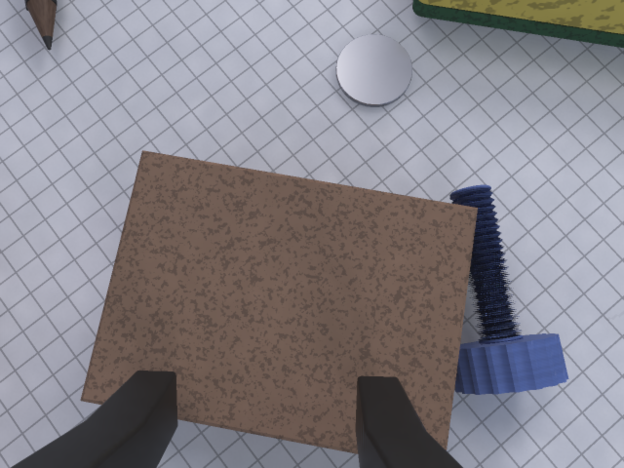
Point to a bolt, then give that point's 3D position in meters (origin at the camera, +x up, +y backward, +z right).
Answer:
(500, 358), at (-0.030, -0.129, 0.046)

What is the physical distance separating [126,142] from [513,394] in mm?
141

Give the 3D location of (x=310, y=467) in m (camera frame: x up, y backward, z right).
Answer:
(-0.067, -0.150, 0.000)

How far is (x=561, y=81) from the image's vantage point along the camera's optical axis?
0.559 feet

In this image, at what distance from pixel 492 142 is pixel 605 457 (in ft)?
0.321

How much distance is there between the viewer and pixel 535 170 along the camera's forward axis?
0.542 feet

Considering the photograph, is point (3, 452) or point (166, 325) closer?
point (166, 325)

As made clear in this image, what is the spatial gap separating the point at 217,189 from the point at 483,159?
9.0 cm

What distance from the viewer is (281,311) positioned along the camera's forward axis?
0.373ft

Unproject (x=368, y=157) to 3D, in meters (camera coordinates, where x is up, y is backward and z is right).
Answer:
(0.024, -0.166, 0.018)

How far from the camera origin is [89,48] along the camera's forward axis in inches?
6.84

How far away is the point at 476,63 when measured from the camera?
172mm

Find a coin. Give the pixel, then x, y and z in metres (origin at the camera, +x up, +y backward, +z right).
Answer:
[373, 70], at (0.053, -0.169, 0.020)

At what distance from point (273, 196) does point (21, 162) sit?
0.098 metres

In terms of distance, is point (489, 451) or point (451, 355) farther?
point (489, 451)

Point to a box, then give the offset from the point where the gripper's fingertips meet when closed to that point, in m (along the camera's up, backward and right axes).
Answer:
[283, 298], offset (0.019, -0.012, 0.003)

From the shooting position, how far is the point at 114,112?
0.170 meters

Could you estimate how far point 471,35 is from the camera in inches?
6.83

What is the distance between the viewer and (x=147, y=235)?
11.7cm
